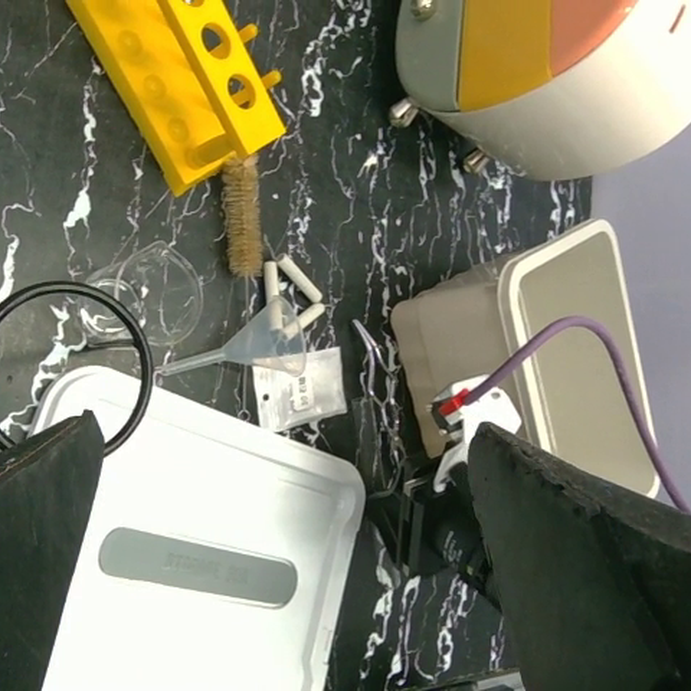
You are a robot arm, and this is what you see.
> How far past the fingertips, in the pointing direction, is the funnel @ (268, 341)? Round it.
9 in
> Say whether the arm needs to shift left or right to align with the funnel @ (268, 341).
left
